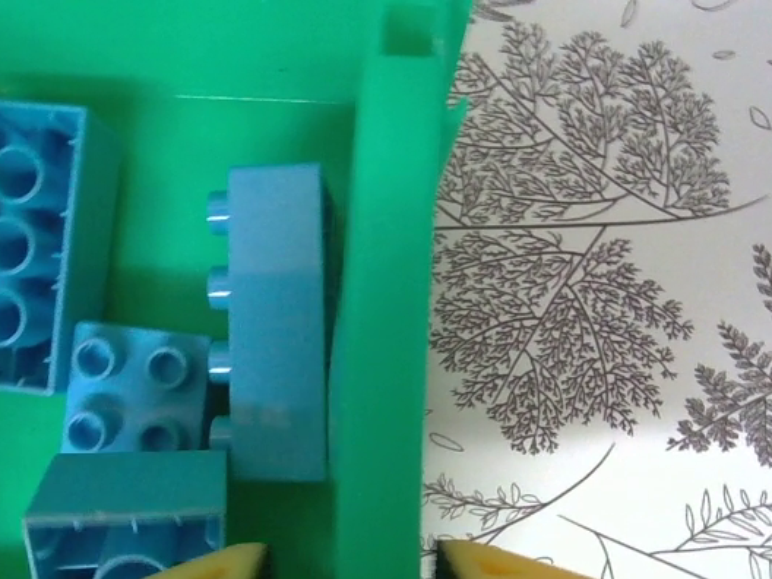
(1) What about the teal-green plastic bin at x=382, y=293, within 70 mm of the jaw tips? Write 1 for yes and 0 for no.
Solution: 1
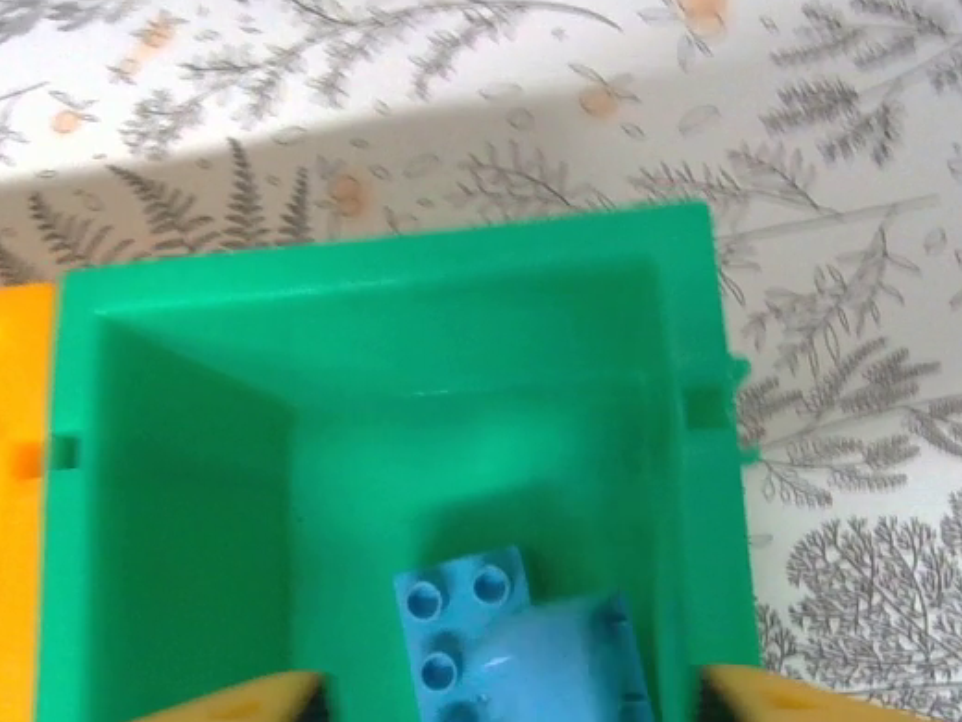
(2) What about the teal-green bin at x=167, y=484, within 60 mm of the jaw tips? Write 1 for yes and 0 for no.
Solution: 0
